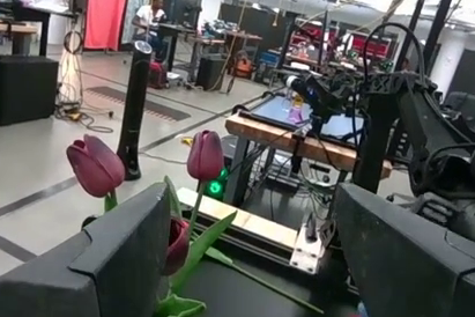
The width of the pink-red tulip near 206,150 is 0.030 metres.
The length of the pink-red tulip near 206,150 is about 0.045 metres.
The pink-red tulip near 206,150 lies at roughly 0.335 metres from the camera.
